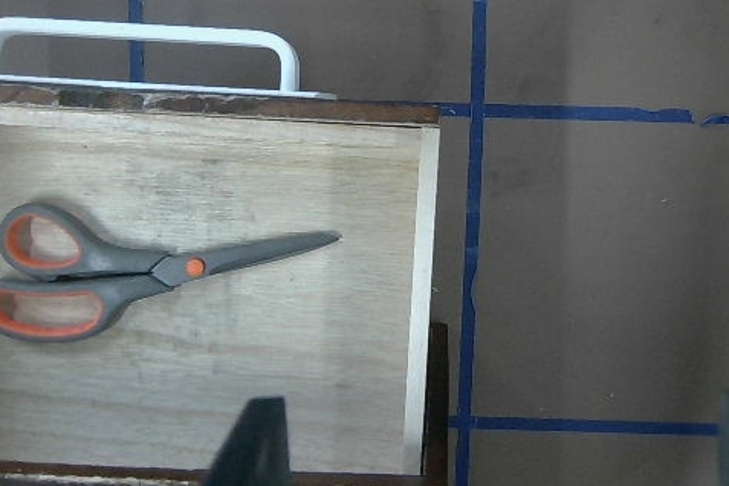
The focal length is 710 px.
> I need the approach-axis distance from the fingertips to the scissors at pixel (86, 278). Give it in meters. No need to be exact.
0.23 m
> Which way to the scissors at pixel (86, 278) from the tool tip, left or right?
left
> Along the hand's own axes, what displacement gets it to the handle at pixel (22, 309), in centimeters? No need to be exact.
left by 25 cm; down by 5 cm; forward by 23 cm
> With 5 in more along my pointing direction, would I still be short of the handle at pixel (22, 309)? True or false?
true
